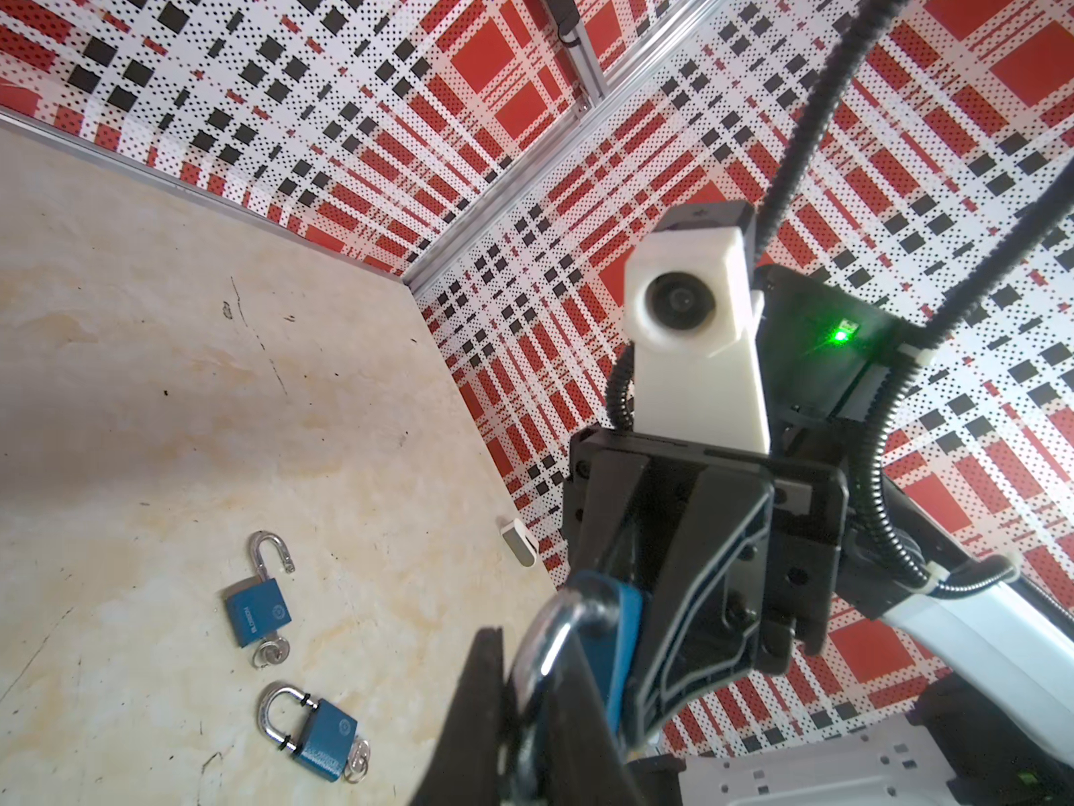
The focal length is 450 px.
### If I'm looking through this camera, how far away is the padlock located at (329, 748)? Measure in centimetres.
32.0 centimetres

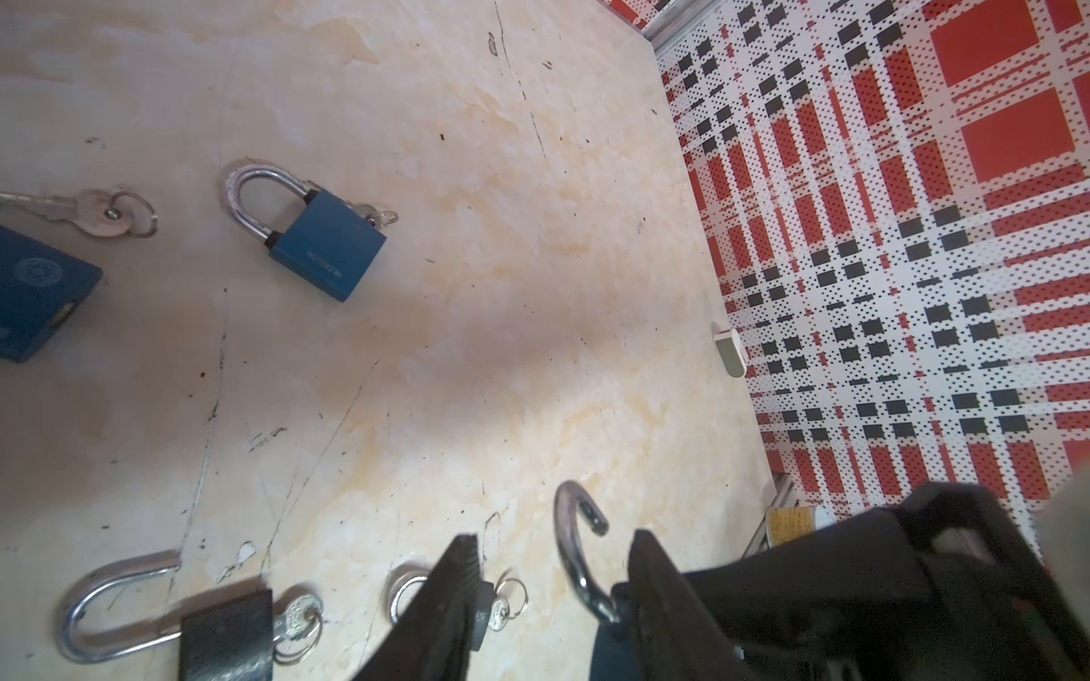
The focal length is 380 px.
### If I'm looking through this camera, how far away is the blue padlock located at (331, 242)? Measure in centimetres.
20.0 centimetres

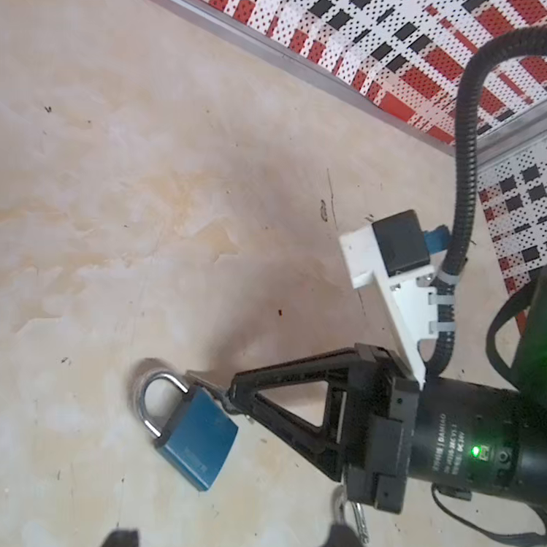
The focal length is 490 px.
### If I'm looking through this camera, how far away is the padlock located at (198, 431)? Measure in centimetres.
29.6 centimetres

